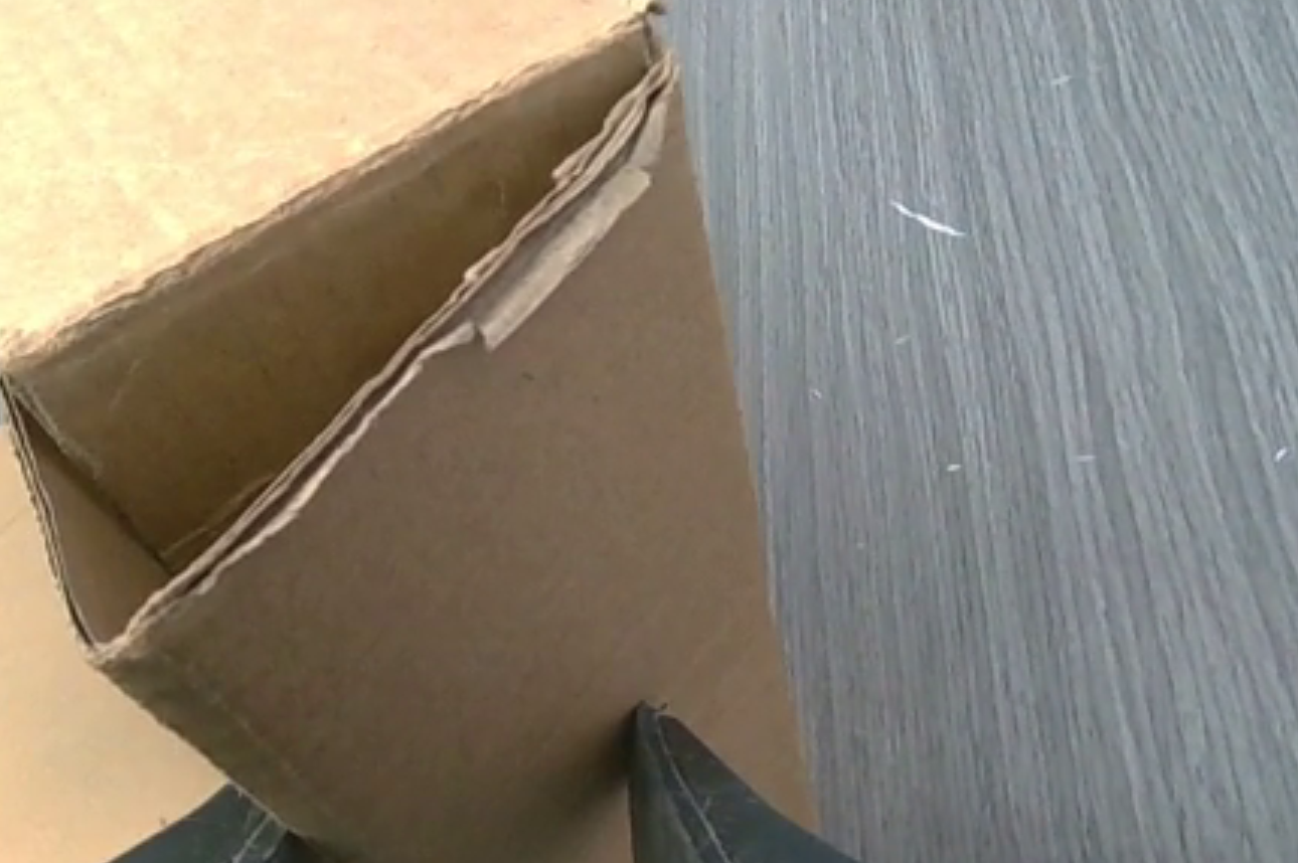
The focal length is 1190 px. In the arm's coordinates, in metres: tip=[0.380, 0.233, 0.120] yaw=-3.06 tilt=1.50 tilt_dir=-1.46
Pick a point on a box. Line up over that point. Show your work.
Box: pixel (339, 276)
Where the gripper would land: (482, 734)
Offset right in the picture ≈ 0.015 m, ignoring height (the point only appears left of the landing spot because of the viewpoint)
Offset up in the picture ≈ 0.007 m
Picture right, in the arm's axes = (cos(yaw), sin(yaw)) = (cos(-3.06), sin(-3.06)) = (-0.997, -0.082)
Picture up, in the arm's axes = (-sin(yaw), cos(yaw)) = (0.082, -0.997)
Move = offset right × picture right + offset up × picture up = 0.015 × (-0.997, -0.082) + 0.007 × (0.082, -0.997) = (-0.014, -0.008) m
New position = tip + move = (0.380, 0.233) + (-0.014, -0.008) = (0.366, 0.225) m
Distance to move = √((-0.014)² + (-0.008)²) = 0.016 m
Lined up to begin with (within 0.02 m)? 0.016 < 0.02, so yes
